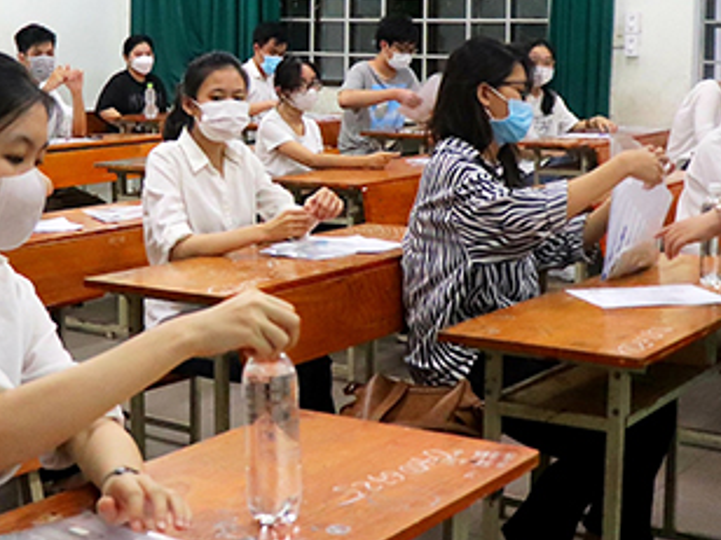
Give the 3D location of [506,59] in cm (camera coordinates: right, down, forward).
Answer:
(32, -47, 291)

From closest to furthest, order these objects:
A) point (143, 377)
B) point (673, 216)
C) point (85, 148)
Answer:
point (143, 377), point (673, 216), point (85, 148)

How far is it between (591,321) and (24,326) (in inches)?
51.1

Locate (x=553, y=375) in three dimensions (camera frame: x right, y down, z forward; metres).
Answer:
(0.39, 0.21, 2.71)

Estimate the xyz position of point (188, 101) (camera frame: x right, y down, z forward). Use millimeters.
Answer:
(-466, -457, 3499)

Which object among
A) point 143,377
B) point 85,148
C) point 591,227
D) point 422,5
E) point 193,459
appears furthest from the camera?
point 422,5

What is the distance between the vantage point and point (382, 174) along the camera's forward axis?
5306mm

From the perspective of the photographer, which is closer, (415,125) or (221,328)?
(221,328)

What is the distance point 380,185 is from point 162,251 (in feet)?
6.07

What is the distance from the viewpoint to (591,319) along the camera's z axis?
2610 mm

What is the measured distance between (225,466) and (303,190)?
3679 millimetres

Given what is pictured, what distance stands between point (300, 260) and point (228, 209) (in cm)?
44

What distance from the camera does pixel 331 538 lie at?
4.71 ft

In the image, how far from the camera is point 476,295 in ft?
9.49

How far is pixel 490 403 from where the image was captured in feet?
8.09

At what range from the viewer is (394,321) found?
129 inches

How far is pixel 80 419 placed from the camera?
4.53 ft

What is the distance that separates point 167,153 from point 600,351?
1.54 metres

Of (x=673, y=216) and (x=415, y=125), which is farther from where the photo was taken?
(x=415, y=125)

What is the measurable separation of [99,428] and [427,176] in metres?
1.46

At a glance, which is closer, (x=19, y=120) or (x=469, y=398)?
(x=19, y=120)

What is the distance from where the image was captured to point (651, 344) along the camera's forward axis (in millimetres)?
2377

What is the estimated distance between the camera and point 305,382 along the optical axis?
3.66 metres
